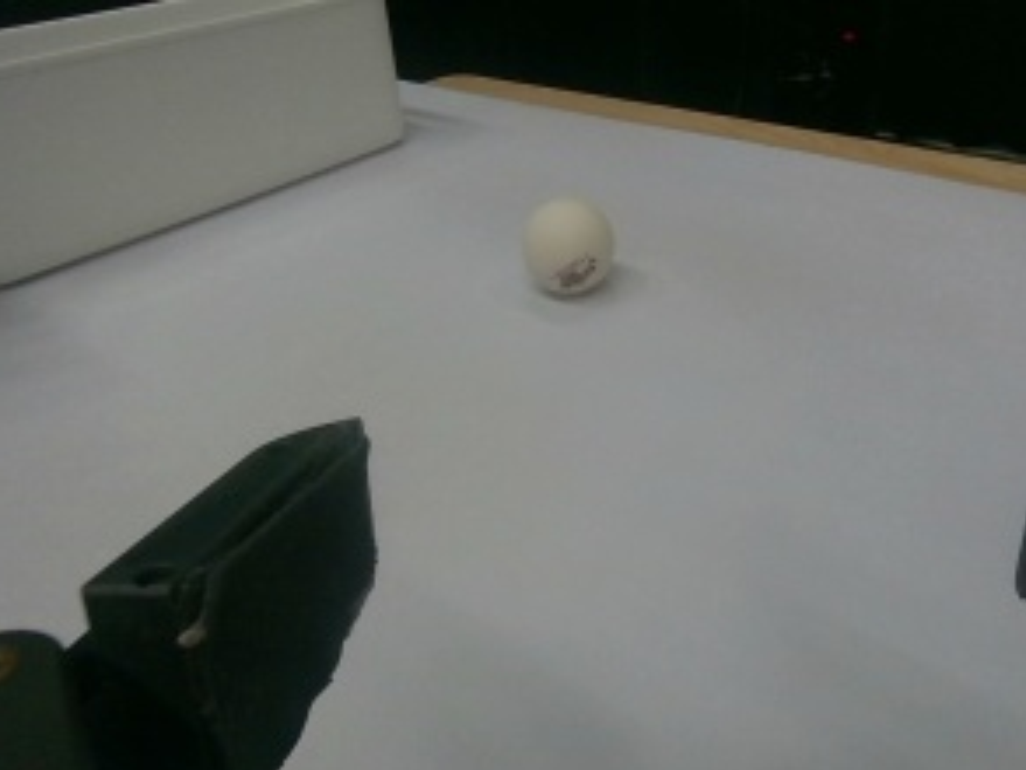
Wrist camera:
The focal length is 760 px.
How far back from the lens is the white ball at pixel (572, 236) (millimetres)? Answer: The estimated depth of the white ball at pixel (572, 236) from the camera is 311 millimetres.
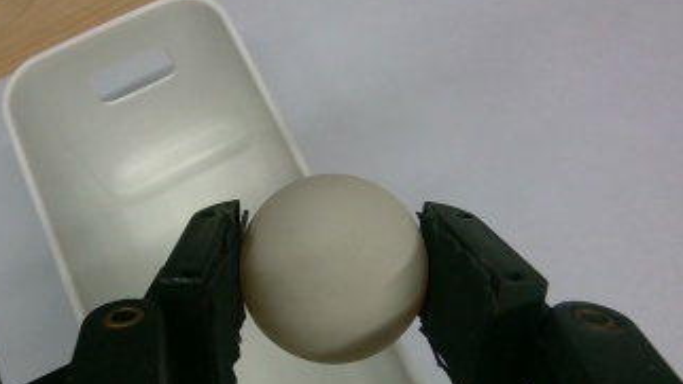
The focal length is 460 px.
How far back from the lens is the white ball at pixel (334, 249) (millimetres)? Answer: The estimated depth of the white ball at pixel (334, 249) from the camera is 92 millimetres.
